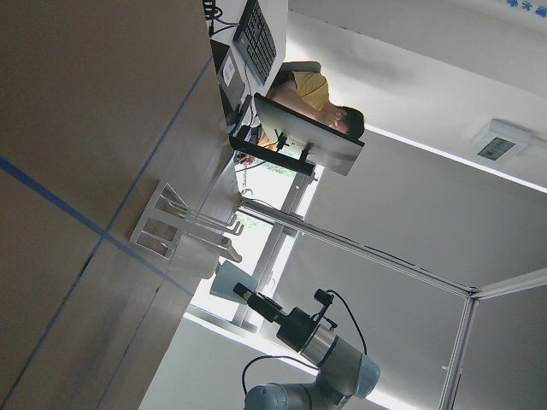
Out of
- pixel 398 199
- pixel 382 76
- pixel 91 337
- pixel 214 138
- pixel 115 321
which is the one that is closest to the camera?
pixel 91 337

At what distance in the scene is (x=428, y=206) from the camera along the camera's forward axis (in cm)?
275.5

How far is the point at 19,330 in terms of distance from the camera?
0.530 m

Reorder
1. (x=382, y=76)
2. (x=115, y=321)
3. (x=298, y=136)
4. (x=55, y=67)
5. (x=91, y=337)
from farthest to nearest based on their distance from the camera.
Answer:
(x=382, y=76), (x=298, y=136), (x=115, y=321), (x=91, y=337), (x=55, y=67)

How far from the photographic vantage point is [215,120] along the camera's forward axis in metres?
0.936

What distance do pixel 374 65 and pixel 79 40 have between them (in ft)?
7.343

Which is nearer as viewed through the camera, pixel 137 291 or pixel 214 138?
pixel 137 291

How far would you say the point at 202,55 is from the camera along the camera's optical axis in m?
0.735

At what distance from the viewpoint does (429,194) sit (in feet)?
9.103

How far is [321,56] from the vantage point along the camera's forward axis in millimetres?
2531

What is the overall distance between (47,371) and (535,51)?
8.439 feet

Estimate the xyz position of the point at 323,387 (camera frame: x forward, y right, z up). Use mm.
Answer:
(756, 94, -343)

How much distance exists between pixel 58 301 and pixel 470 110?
2.484 meters

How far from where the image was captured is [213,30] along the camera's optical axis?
3.179ft

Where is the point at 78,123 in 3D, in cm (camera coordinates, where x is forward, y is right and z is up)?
(48.7, -24.0, 10.3)

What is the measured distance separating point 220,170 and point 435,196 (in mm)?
2079

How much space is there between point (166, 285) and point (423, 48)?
6.231ft

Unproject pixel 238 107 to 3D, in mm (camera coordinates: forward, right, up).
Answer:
(1258, -114, 317)

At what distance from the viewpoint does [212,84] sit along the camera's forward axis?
838mm

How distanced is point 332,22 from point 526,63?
1.070 metres

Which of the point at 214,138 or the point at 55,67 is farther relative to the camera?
the point at 214,138

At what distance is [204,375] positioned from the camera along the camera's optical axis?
2.390 metres

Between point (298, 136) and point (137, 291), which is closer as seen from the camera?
point (137, 291)
